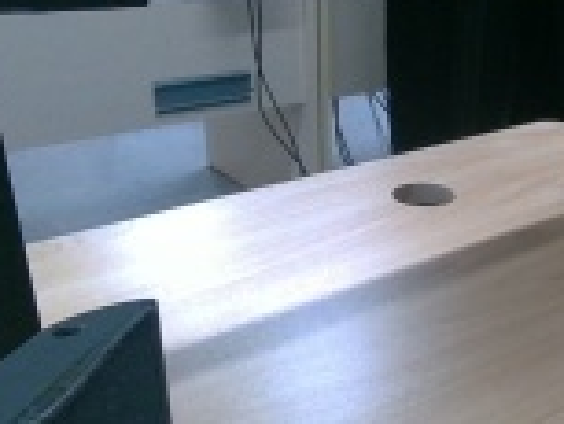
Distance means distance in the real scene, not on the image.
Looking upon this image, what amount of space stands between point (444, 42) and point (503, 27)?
0.127 m

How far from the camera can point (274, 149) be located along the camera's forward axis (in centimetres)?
196.9

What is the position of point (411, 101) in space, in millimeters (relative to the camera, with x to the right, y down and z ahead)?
(281, -238, 1736)

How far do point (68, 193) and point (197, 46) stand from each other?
2.685 feet

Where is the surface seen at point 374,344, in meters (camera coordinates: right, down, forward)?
(0.061, 0.088, 0.527)

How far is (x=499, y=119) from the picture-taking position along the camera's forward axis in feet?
5.651

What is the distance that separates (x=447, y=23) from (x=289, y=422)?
134.6cm

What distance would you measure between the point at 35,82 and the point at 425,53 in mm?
755

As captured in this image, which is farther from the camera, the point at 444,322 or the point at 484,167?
the point at 484,167

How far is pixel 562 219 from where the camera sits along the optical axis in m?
0.718

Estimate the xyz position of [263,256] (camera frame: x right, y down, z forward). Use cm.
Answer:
(-1.2, 3.7, 67.2)

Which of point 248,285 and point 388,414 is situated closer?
point 388,414

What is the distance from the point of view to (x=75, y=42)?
1.643 meters

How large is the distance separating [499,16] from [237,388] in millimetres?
1331

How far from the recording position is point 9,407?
0.252ft

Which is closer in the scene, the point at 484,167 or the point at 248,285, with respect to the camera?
the point at 248,285

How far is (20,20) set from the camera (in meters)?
1.585

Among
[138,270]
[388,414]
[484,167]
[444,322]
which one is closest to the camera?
[388,414]

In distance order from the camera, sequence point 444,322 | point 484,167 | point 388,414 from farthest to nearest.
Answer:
point 484,167 → point 444,322 → point 388,414

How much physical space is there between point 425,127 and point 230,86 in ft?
1.419

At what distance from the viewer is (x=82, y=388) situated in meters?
0.081

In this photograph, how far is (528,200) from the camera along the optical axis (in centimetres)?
76.3

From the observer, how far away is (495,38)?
1.642 meters
